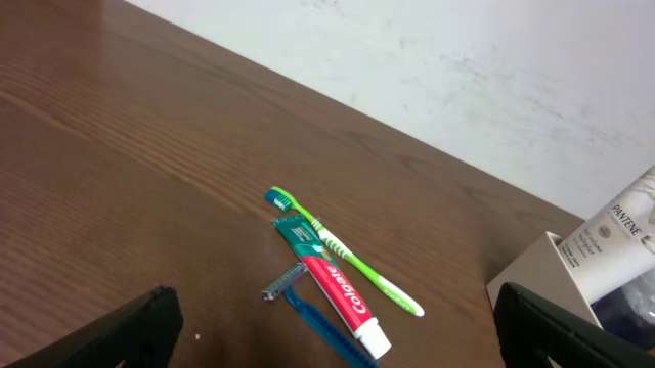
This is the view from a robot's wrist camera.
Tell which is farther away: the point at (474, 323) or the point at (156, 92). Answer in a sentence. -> The point at (156, 92) lies farther out.
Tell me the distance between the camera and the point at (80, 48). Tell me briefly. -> Approximately 42.0 cm.
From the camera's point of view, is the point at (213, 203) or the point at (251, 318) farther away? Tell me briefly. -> The point at (213, 203).
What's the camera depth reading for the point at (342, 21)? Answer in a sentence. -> That's 52.4 cm.
